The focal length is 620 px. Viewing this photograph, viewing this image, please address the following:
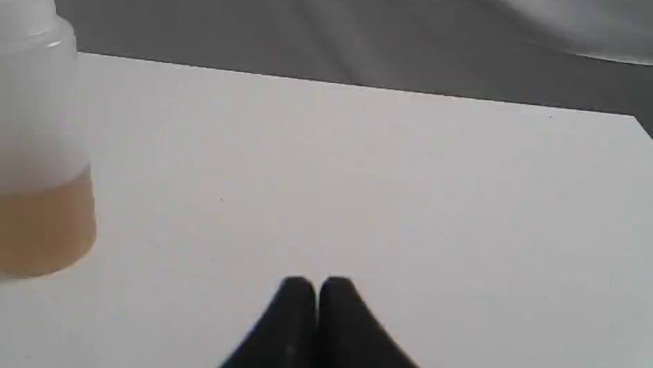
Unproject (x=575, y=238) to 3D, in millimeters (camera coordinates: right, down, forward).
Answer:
(194, 43, 489)

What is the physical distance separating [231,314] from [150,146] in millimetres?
211

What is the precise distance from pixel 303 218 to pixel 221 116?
176mm

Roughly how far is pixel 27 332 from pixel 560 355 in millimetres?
307

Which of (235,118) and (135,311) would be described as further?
(235,118)

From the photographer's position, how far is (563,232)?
0.494 metres

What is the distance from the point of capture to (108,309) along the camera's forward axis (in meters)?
0.358

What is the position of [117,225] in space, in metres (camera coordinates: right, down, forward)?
(-0.144, 0.029, 0.425)

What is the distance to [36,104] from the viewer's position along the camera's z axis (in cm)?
33.1

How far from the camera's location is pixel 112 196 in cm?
45.2

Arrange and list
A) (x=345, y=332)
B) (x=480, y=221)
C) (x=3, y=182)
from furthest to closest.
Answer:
(x=480, y=221) → (x=3, y=182) → (x=345, y=332)

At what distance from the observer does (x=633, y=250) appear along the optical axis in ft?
1.595

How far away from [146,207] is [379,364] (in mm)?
388

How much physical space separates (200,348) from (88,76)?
15.13 inches

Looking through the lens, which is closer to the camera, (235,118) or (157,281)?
(157,281)

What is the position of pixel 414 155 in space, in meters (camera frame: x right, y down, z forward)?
(0.082, -0.027, 0.575)

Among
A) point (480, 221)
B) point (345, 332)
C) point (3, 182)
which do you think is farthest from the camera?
point (480, 221)

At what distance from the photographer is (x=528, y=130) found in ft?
2.130

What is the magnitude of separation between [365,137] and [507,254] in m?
0.191

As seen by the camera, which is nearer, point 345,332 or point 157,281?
point 345,332

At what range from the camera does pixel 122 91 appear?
0.605m

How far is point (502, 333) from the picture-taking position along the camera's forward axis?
38.6cm

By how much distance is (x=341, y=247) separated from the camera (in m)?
0.439
